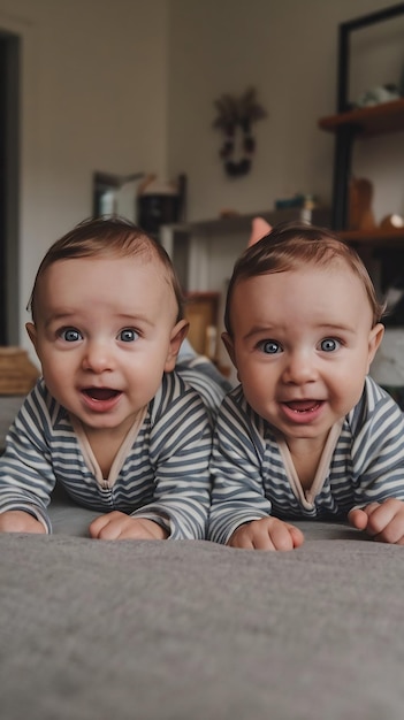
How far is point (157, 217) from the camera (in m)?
4.398
